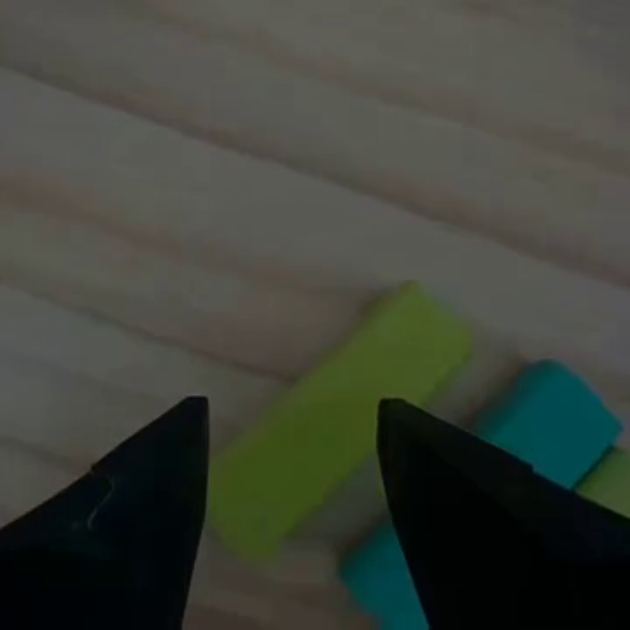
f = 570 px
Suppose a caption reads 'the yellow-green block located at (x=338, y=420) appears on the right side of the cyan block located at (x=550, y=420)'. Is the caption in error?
yes
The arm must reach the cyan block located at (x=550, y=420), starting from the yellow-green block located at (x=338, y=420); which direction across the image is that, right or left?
right
